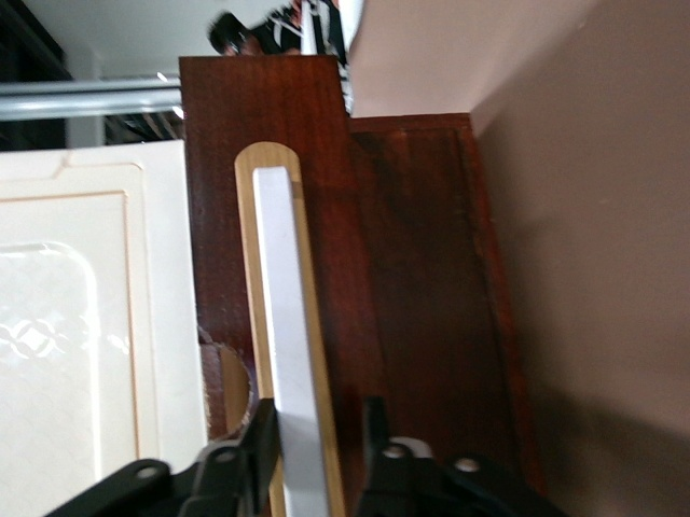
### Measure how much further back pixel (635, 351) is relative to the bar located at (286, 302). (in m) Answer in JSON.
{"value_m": 0.033}

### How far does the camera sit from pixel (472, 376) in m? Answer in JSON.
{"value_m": 0.273}

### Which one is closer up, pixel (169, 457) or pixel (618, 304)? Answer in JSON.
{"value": "pixel (618, 304)"}

